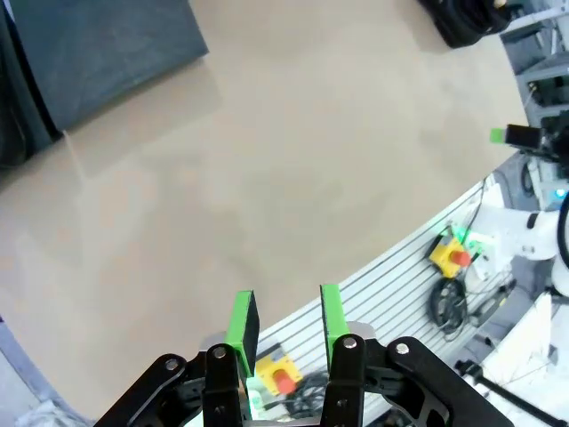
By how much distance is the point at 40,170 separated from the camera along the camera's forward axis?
1.167 ft

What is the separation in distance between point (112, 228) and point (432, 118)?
1.891ft

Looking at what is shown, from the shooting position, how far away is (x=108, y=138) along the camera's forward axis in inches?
15.17

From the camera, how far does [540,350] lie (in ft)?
2.880

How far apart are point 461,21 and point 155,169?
61.3 centimetres

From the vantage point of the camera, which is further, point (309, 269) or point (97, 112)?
point (309, 269)

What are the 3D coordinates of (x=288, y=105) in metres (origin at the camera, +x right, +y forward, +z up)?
(0.004, 0.461, 0.169)

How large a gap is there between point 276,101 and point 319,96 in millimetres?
71

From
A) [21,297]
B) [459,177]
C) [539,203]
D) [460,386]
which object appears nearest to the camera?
[460,386]

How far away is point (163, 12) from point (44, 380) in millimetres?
1724

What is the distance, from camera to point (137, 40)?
317mm

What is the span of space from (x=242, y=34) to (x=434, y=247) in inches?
25.65

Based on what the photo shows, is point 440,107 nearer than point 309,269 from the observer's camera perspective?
No

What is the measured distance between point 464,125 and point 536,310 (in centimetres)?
76.1

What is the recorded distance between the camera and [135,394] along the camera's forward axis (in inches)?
3.19

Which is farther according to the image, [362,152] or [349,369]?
[362,152]

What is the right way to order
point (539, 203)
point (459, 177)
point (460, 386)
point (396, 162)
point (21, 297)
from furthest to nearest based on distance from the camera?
1. point (539, 203)
2. point (459, 177)
3. point (396, 162)
4. point (21, 297)
5. point (460, 386)

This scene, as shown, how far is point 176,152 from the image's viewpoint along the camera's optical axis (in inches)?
16.49

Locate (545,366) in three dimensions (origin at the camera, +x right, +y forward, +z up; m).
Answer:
(0.971, 0.827, -0.550)

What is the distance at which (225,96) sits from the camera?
43.1 cm

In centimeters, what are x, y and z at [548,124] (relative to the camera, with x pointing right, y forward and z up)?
(193.3, 173.7, 69.3)

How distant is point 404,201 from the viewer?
54.9 centimetres

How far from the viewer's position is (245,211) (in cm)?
46.0
